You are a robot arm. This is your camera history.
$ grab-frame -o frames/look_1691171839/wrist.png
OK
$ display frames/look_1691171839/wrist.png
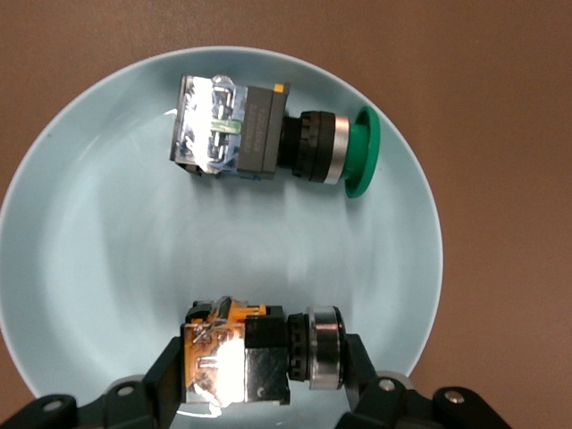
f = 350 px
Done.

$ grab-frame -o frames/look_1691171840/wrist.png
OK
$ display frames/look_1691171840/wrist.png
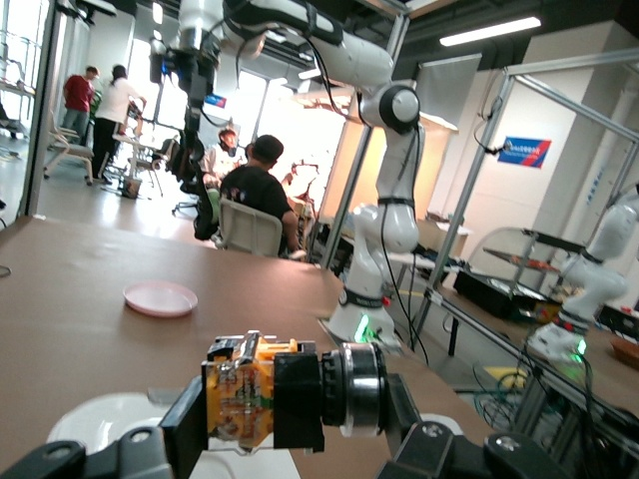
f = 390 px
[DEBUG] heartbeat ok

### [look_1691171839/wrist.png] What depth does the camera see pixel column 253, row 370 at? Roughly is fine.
roughly 14 centimetres

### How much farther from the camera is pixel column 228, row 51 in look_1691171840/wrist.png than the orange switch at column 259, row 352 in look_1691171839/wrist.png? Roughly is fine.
62 centimetres

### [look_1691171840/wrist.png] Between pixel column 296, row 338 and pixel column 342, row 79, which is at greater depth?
pixel column 296, row 338

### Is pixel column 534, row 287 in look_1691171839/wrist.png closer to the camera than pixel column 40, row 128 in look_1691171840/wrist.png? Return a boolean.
true

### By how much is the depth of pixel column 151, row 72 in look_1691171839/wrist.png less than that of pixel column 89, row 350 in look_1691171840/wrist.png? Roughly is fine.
62 centimetres

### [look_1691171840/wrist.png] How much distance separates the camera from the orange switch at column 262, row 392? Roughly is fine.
roughly 14 centimetres

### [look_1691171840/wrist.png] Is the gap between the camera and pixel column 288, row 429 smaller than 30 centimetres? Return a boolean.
true

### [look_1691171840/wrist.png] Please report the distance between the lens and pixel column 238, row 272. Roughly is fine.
roughly 145 centimetres

